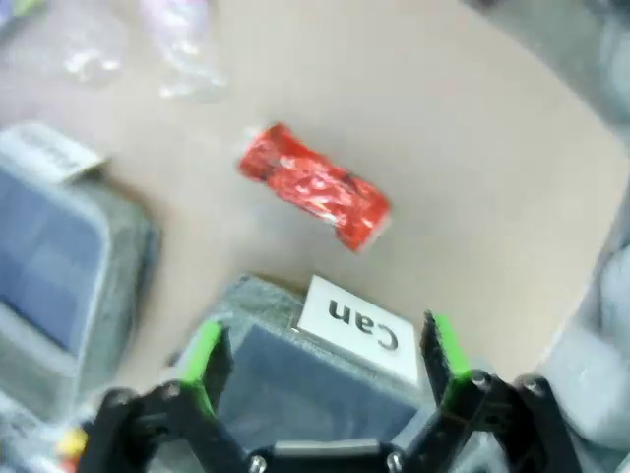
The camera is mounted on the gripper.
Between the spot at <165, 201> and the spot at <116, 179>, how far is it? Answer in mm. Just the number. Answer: 58
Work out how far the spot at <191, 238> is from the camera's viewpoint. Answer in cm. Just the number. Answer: 31.5
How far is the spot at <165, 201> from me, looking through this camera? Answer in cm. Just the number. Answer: 30.7
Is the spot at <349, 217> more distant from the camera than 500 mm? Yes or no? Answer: no
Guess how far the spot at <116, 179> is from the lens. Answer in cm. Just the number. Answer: 30.3
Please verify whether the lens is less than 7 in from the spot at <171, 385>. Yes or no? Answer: yes
